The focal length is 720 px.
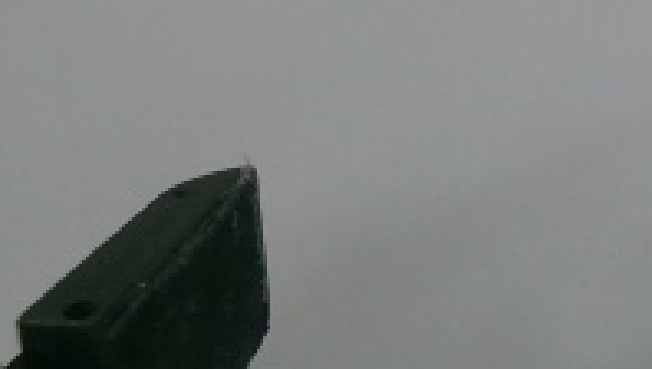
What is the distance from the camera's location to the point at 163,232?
0.084 m

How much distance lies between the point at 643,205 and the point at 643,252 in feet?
0.086

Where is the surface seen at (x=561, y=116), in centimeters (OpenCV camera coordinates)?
(10.1, -2.9, 29.4)

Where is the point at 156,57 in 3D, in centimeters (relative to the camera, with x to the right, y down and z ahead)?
(-8.3, -6.5, 38.7)

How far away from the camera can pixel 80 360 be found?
0.069 m

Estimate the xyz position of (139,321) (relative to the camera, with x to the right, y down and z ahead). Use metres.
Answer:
(-0.017, 0.013, 0.073)

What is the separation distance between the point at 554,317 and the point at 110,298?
0.173 meters

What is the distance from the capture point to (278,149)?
31.0cm

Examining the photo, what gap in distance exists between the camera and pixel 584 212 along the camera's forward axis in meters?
0.245

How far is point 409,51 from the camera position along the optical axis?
0.344 metres

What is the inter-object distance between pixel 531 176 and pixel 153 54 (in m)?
0.217

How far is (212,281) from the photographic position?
8.8cm

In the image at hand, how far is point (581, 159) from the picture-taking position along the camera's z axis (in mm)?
270

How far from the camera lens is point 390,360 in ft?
0.733

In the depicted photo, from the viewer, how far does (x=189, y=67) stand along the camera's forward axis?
14.68 inches
